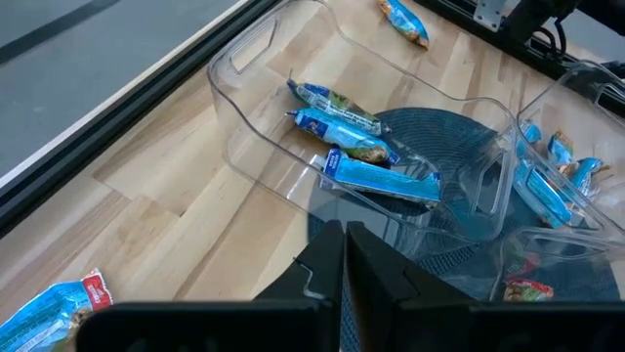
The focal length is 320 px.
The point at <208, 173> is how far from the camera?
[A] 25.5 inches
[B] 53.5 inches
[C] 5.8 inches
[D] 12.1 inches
D
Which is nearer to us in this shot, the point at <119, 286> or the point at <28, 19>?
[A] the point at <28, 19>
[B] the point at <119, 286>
B
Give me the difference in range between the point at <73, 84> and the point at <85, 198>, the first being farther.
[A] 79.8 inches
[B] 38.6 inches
B
